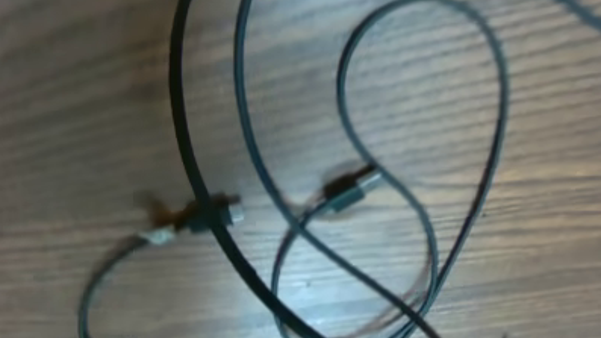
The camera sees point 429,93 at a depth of 23.8 cm.
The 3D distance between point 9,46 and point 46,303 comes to 13.2 cm.
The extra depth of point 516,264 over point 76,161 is 4.3 cm.
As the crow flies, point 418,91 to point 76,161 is 16.6 cm.
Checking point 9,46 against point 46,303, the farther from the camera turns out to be point 46,303.
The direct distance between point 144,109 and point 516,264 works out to 22.1 cm.
